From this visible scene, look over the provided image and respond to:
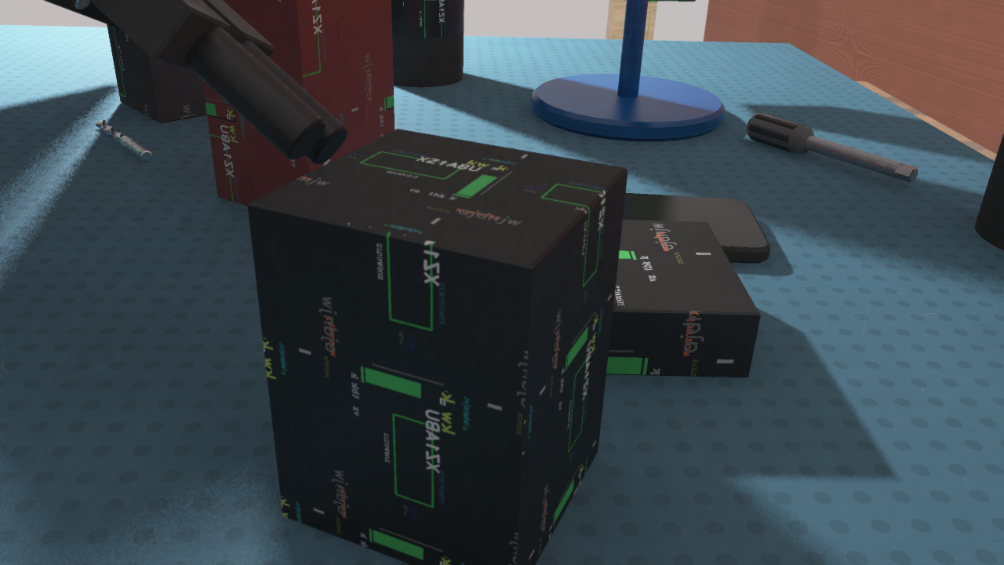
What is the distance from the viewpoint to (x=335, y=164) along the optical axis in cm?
22.4

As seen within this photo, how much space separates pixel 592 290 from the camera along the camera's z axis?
0.731 feet

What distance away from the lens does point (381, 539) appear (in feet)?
0.75

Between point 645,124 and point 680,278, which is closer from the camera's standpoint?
point 680,278

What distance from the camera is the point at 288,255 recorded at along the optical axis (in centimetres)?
20.0

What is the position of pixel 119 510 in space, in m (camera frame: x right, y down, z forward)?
(-0.112, 0.066, 0.244)

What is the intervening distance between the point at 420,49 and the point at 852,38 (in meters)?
3.81

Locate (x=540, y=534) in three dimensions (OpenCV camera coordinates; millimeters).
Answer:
(11, 69, 228)

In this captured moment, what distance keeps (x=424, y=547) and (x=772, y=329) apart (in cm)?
19.3

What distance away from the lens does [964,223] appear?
464 mm

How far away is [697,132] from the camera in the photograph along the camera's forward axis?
1.922 feet

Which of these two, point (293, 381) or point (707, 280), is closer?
point (293, 381)

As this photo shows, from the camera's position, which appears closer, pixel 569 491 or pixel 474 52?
pixel 569 491

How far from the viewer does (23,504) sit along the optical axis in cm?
24.5

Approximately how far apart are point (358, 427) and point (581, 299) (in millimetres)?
66

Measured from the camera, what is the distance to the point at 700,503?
0.26m

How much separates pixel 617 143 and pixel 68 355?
0.37 metres
